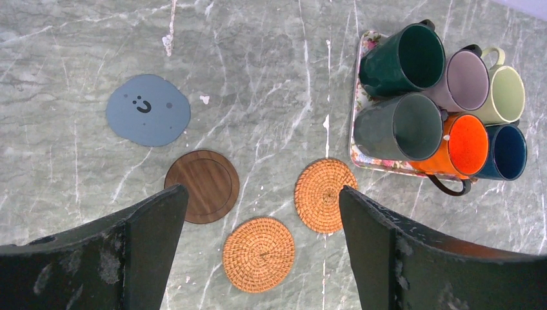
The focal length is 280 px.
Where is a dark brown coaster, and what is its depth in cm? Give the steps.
Location: (202, 170)
Edges: (185, 155), (223, 216)
Apparent size = √((223 - 185)² + (216 - 155)²) = 72 px
Actual size ≈ 9.0 cm
Distance from the camera = focal length · actual size / apparent size = 280 · 9.0 / 72 = 35.0 cm
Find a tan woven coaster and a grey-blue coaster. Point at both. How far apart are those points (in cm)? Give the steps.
Tan woven coaster: at (258, 247), depth ≈ 36.7 cm
Grey-blue coaster: at (149, 106), depth ≈ 32.5 cm
Gap in the image plane ≈ 21.8 cm
Depth gap = 36.7 - 32.5 = 4.2 cm
Total distance = √(gap in the image plane² + depth gap²) = √(21.8² + 4.2²) = 22.2 cm
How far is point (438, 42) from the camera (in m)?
0.376
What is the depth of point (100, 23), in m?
0.310
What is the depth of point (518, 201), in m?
0.580
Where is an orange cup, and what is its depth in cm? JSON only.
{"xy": [458, 159], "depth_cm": 42.0}
